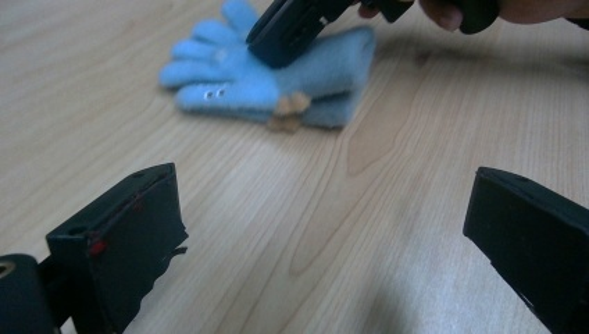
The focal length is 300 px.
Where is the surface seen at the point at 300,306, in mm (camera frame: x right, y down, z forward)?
(3, 52, 111)

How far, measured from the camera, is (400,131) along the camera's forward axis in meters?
0.173

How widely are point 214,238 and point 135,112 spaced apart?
0.101 metres

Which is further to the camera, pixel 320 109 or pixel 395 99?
pixel 395 99

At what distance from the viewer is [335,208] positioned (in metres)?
0.139

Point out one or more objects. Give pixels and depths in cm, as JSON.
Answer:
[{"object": "blue glove", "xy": [256, 86], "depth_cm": 16.9}]

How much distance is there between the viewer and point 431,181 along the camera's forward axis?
0.150m

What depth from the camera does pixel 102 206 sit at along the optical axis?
0.064 metres

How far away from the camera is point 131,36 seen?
0.235 meters

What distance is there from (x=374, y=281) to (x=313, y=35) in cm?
12.5

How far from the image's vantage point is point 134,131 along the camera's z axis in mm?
169

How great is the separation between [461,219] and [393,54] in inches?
5.51

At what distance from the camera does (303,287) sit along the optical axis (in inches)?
4.57

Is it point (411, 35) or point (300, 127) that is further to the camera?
point (411, 35)

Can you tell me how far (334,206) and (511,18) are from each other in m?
0.167

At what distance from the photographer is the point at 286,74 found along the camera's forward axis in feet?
0.548

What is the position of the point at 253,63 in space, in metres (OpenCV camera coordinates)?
(-0.023, -0.060, 0.175)

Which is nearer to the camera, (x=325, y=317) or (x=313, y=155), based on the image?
(x=325, y=317)
